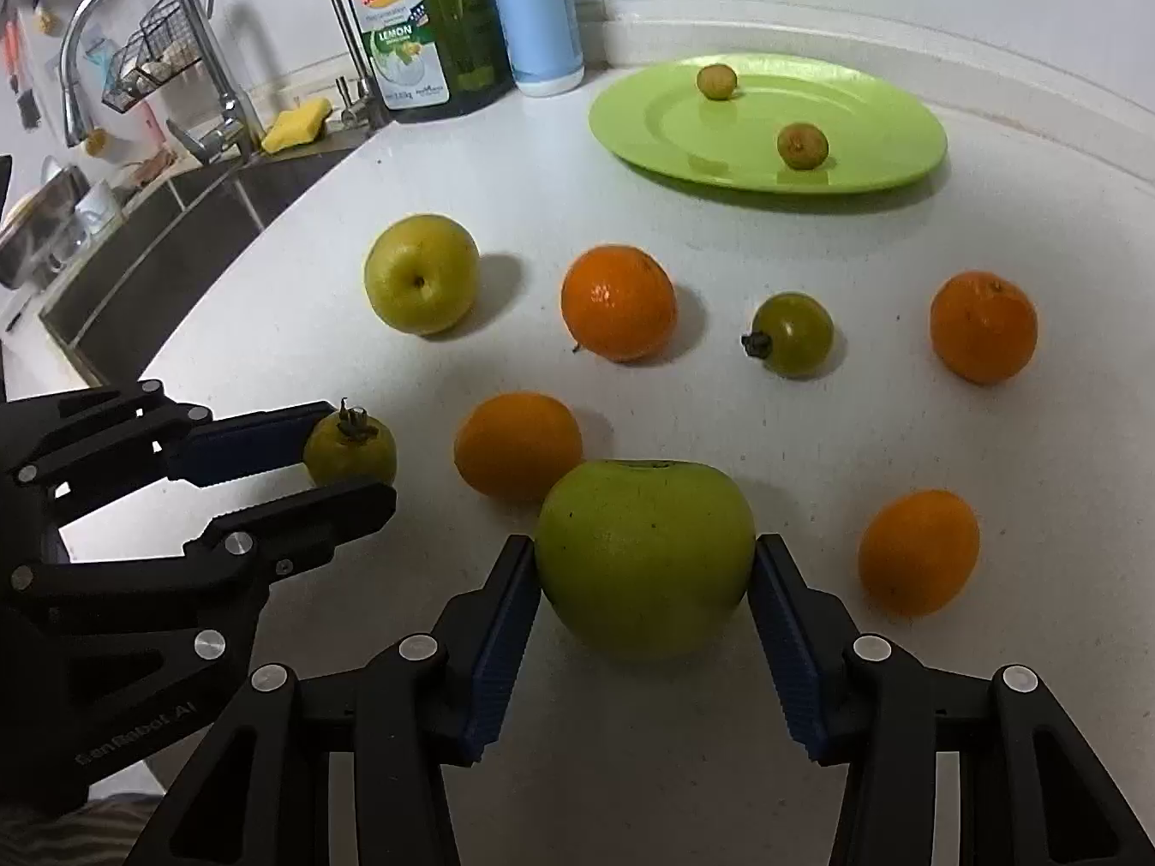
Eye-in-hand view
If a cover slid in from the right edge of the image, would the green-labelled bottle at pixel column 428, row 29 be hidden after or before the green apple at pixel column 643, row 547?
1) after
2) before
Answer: 1)
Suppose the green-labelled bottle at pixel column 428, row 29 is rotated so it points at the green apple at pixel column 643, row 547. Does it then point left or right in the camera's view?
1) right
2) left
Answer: 1)
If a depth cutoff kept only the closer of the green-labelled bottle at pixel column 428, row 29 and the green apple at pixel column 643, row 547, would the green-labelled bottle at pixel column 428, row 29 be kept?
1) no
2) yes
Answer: 1)
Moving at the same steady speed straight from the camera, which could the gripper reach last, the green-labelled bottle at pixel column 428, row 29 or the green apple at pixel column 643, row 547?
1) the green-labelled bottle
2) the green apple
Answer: 1)
